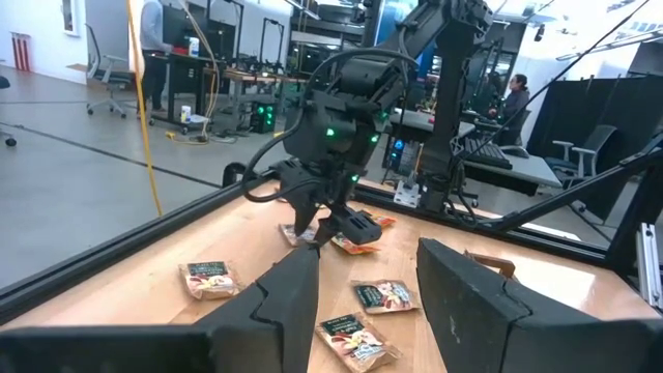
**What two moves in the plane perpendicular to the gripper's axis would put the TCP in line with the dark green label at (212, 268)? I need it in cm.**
15.8 cm to the left, 17.3 cm down

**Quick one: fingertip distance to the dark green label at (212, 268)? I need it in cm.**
about 34.4 cm

